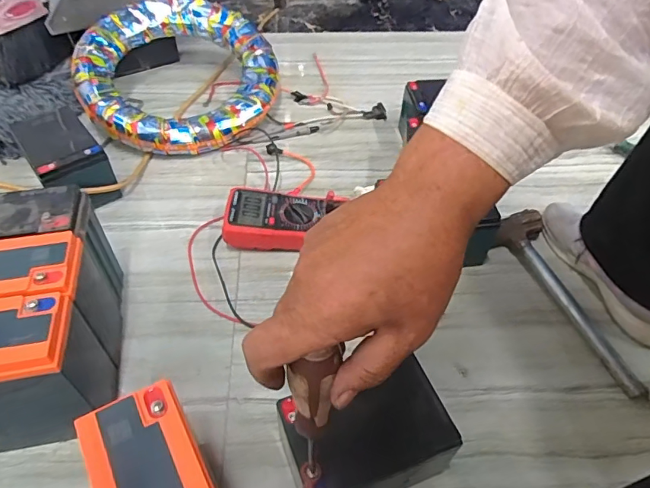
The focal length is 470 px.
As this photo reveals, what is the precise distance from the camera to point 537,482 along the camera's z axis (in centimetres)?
51.6

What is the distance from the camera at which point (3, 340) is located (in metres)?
0.410

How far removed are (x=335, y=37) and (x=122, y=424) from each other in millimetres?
1091

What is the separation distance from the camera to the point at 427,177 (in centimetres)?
23.7

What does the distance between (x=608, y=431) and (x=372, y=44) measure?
98.8 centimetres

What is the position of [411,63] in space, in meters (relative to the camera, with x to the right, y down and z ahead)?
(0.206, -0.431, 1.129)

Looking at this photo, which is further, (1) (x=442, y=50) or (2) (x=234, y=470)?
(1) (x=442, y=50)

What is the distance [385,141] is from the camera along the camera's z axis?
91.5cm

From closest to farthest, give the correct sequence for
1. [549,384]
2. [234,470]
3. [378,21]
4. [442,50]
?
1. [234,470]
2. [549,384]
3. [442,50]
4. [378,21]

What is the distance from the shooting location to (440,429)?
0.442 m

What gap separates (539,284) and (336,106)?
0.548 metres

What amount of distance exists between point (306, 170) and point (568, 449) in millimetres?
582

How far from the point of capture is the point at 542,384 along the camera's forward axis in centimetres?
59.0

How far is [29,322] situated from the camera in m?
0.422

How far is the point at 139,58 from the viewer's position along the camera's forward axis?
1.081 meters

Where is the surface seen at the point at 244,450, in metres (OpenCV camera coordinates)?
(-0.093, 0.237, 0.527)

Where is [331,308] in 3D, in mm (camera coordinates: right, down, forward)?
(3, 32, 228)

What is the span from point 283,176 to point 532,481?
23.21 inches

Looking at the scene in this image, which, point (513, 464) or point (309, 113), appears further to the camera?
point (309, 113)

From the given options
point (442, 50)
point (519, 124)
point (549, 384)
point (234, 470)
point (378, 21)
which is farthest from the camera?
point (378, 21)

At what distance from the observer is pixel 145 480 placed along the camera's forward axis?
34.2cm

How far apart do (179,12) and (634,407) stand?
1.055m

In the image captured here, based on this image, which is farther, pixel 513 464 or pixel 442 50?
pixel 442 50
